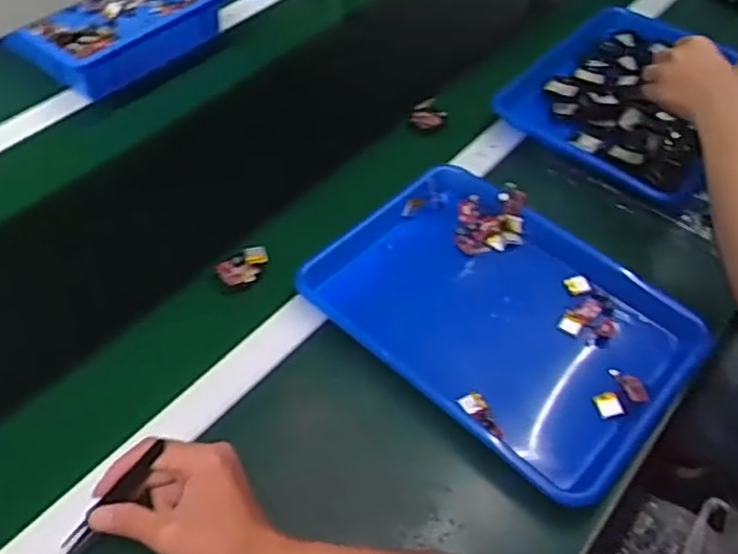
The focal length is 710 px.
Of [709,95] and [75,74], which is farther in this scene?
[75,74]

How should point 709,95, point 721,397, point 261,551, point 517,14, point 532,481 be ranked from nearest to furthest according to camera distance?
point 261,551
point 532,481
point 709,95
point 721,397
point 517,14

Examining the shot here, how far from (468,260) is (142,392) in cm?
34.1

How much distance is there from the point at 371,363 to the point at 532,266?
22.0 centimetres

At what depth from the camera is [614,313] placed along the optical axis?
2.269 feet

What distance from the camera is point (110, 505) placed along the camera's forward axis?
1.634ft

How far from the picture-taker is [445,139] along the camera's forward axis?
881 millimetres

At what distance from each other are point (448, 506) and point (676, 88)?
48.7 centimetres

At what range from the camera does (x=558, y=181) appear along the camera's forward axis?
0.81 m

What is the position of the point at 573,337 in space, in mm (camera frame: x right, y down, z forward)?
(195, 57, 672)

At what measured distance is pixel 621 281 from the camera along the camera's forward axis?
692 mm

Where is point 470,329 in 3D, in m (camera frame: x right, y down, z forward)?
(0.096, 0.050, 0.667)

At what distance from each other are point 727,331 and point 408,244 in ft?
1.16

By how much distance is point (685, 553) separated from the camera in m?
0.84

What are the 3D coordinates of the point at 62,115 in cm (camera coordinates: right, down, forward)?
(-37.1, -19.5, 85.2)

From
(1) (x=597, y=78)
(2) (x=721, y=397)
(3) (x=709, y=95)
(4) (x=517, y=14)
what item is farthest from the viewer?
(4) (x=517, y=14)

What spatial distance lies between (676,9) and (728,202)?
0.69 meters

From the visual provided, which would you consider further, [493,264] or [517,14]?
[517,14]

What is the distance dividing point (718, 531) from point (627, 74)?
57.6 centimetres

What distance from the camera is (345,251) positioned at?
0.70m

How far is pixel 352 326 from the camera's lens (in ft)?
2.08

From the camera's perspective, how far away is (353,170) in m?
0.98

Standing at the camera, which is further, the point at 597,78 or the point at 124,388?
the point at 597,78
